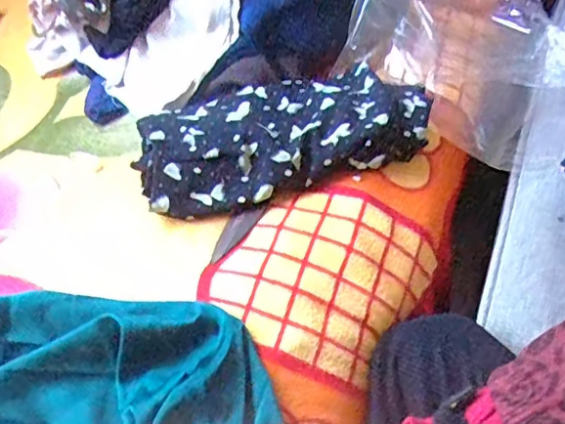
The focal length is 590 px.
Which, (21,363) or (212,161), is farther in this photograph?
(212,161)

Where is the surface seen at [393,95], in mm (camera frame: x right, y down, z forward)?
(111, -116, 587)

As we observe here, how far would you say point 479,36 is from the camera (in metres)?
0.711

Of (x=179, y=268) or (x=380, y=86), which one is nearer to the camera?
(x=179, y=268)

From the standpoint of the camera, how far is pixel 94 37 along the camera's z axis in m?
0.689

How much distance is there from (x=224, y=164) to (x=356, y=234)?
14.2cm

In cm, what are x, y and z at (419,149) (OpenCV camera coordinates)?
(13.7, -6.2, 59.0)

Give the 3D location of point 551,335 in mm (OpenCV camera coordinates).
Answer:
(151, 69, 330)

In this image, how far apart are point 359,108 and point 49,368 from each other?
36.0cm

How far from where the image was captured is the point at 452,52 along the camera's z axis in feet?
2.207

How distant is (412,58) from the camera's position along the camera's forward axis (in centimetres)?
64.0

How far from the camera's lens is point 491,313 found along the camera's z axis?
536mm

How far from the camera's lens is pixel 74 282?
523 millimetres

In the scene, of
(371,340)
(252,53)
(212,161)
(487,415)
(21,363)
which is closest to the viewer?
(487,415)

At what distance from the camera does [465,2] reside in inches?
28.81

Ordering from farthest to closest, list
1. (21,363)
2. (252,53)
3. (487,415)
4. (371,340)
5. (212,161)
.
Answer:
(252,53) → (212,161) → (371,340) → (21,363) → (487,415)

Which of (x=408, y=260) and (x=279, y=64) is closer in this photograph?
(x=408, y=260)

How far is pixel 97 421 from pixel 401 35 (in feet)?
1.556

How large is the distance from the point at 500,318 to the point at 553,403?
23.3 cm

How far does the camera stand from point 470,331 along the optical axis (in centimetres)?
49.2

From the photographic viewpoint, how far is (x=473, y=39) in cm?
70.8

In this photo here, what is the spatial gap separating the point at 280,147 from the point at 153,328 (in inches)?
8.47

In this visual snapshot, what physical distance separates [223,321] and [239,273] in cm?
5.8
